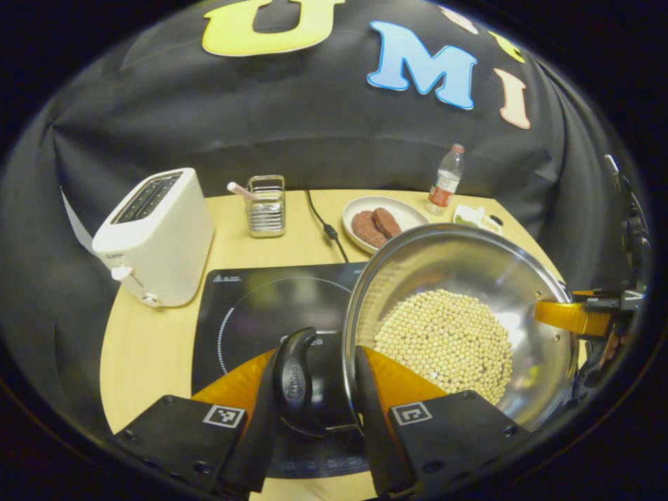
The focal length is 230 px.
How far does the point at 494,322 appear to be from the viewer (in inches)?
8.52

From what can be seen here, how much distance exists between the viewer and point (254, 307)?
27.9cm

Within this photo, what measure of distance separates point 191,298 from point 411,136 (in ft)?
2.279

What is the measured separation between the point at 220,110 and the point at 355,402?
1.917 ft

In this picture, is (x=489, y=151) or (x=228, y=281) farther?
(x=489, y=151)

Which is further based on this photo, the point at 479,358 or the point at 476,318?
the point at 476,318

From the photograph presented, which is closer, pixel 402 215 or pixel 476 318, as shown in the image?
pixel 476 318

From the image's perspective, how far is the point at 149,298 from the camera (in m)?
0.255

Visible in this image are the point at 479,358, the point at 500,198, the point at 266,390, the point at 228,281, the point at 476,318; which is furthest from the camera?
the point at 500,198

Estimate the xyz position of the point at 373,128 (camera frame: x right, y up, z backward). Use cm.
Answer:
(11.0, 36.1, -49.5)

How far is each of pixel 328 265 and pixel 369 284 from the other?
0.192m

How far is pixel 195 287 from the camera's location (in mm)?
323

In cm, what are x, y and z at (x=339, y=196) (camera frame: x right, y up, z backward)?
(1.8, 16.9, -59.9)

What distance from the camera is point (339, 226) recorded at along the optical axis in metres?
0.505

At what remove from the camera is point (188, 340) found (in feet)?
0.884

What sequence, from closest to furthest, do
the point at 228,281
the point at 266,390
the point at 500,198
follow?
the point at 266,390
the point at 228,281
the point at 500,198

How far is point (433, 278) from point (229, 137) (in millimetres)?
525

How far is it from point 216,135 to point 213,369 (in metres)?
0.532

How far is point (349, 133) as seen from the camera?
19.51 inches

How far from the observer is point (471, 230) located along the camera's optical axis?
0.226 meters

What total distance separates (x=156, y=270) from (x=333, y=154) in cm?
50.3

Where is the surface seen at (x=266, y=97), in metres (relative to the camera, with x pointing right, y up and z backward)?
(-0.139, 0.389, -0.368)

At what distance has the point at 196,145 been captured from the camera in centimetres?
40.4
